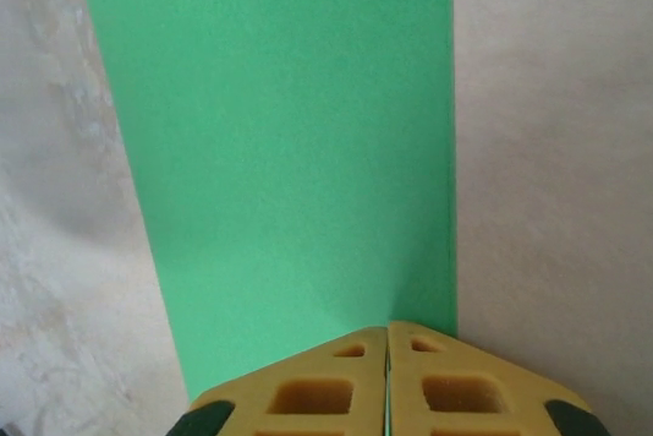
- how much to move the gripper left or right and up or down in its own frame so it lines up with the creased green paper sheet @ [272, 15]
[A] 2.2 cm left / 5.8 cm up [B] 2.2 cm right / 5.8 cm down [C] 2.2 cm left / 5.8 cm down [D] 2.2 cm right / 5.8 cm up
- [A]
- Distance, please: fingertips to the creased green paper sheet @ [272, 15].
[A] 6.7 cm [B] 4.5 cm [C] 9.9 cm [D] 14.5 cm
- [A]
